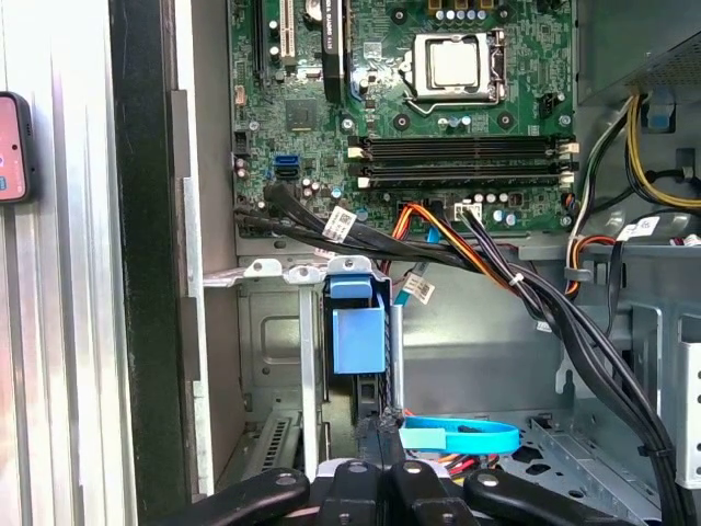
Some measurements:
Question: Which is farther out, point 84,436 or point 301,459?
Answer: point 84,436

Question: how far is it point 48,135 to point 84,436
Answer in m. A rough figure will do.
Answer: about 0.23 metres

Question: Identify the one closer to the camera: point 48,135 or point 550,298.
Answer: point 550,298

